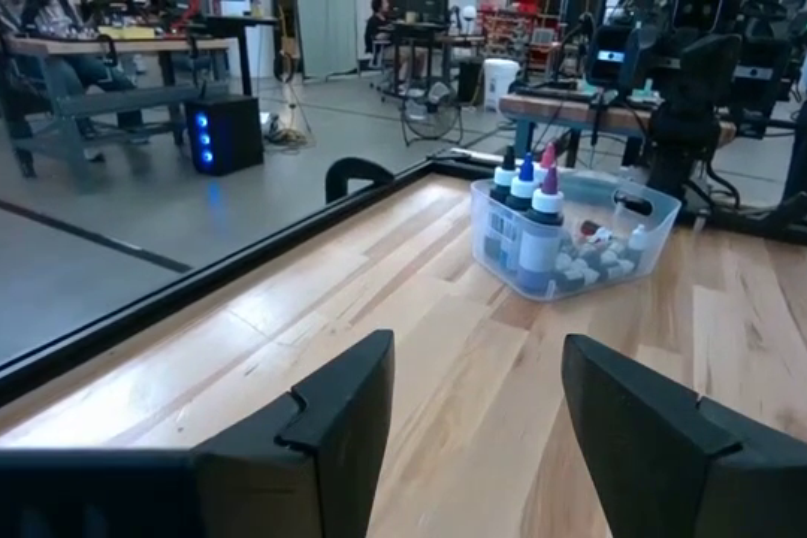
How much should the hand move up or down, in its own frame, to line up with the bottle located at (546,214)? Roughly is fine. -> 5 centimeters down
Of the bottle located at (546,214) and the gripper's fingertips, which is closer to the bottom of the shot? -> The gripper's fingertips
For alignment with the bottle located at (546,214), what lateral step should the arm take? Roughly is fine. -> 8 centimeters to the right
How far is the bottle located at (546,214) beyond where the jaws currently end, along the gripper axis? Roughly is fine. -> Approx. 34 centimeters
